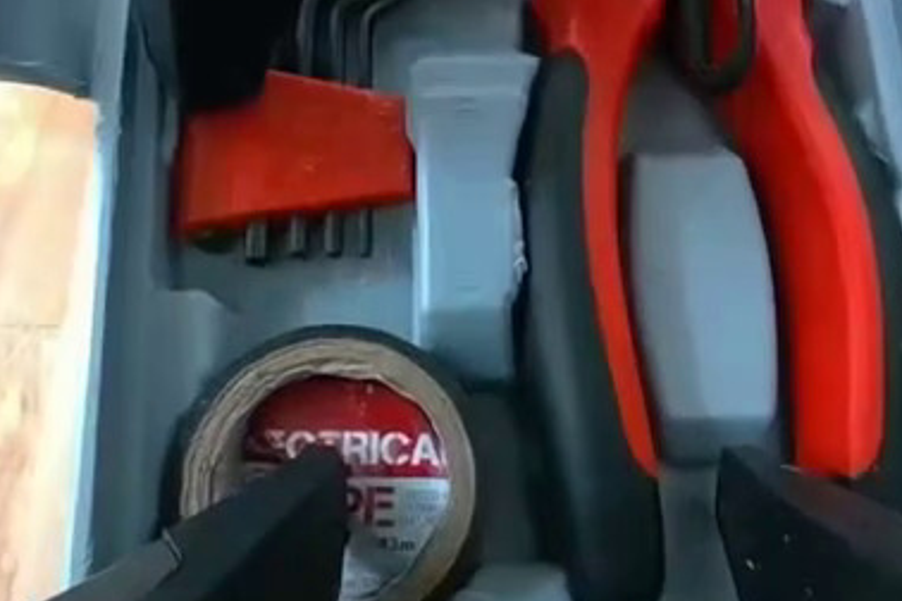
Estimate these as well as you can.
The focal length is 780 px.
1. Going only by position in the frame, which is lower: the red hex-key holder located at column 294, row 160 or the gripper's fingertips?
the gripper's fingertips
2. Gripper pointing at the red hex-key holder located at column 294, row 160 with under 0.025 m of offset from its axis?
no
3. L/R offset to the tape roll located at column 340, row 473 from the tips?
left 26 mm
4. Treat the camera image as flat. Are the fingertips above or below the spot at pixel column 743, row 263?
below
